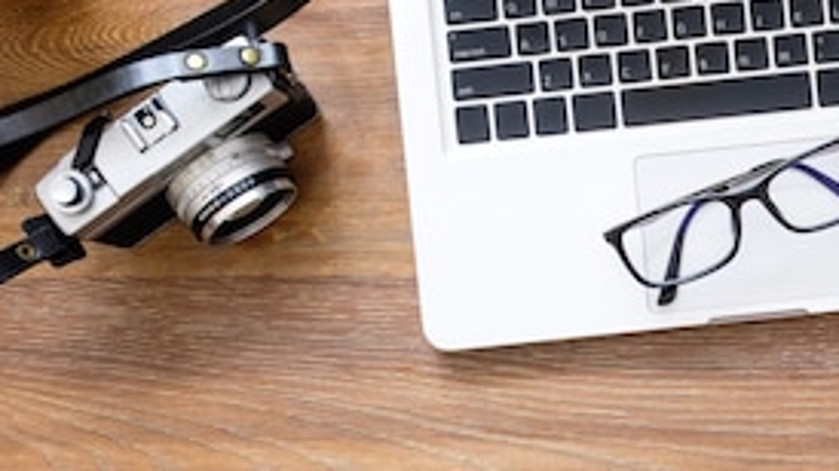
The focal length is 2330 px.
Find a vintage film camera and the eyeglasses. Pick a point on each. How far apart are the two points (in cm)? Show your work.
Vintage film camera: at (185, 160), depth ~ 106.7 cm
Eyeglasses: at (724, 203), depth ~ 109.7 cm
Gap in the image plane ~ 24.7 cm
Depth gap = 109.7 - 106.7 = 3.0 cm
Straight-line distance = sqrt(gap in the image plane**2 + depth gap**2) = sqrt(24.7**2 + 3.0**2) = 24.9 cm
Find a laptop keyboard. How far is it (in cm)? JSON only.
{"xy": [727, 10], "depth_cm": 109.9}
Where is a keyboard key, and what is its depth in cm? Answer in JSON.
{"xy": [718, 99], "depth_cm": 109.9}
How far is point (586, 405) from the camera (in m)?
1.134
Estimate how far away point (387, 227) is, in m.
1.128
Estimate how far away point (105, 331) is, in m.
1.133
